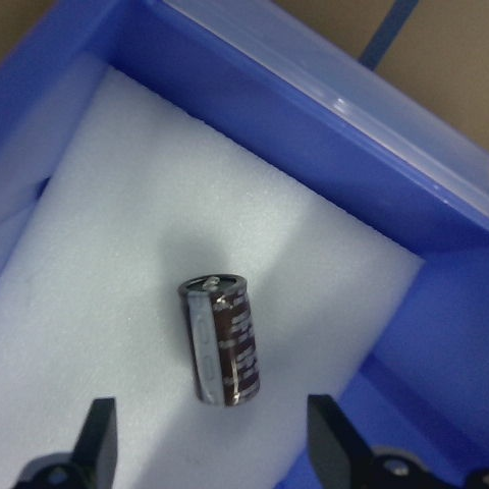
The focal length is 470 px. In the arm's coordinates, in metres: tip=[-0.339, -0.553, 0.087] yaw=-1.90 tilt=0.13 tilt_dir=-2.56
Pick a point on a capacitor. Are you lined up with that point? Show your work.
Capacitor: at (215, 300)
Going straight down, the gripper lands at: (187, 345)
Offset right in the image ≈ 0.012 m
Offset up in the image ≈ 0.025 m
Image right, in the arm's axes = (cos(yaw), sin(yaw)) = (cos(-1.90), sin(-1.90)) = (-0.323, -0.946)
Image up, in the arm's axes = (-sin(yaw), cos(yaw)) = (0.946, -0.323)
Move = offset right × image right + offset up × image up = 0.012 × (-0.323, -0.946) + 0.025 × (0.946, -0.323) = (0.020, -0.019) m
New position = tip + move = (-0.339, -0.553) + (0.020, -0.019) = (-0.319, -0.572) m
Length of the move = √(0.020² + (-0.019)²) = 0.028 m
Lined up (within 0.02 m)? 0.028 ≥ 0.02, so no
